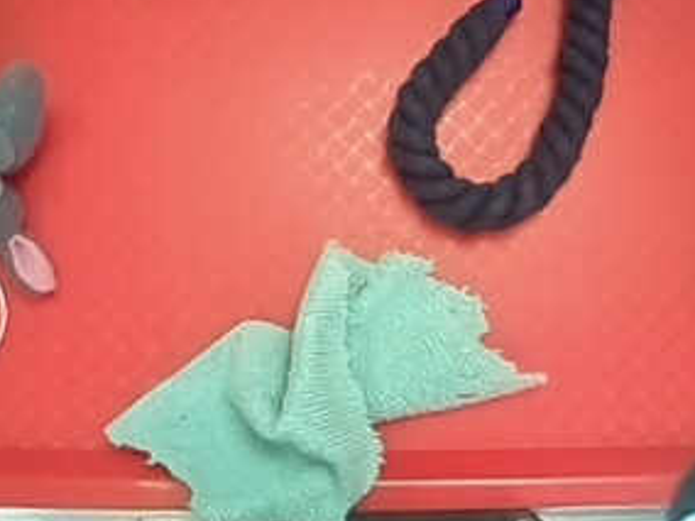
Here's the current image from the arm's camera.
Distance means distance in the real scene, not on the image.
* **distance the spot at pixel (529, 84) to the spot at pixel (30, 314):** 205 mm
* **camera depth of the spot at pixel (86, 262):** 299 mm
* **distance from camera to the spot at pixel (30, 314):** 297 mm
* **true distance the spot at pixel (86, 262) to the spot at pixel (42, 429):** 62 mm
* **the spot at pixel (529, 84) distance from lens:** 303 mm
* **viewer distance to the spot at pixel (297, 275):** 297 mm
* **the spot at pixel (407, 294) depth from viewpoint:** 281 mm
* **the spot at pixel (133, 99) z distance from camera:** 304 mm
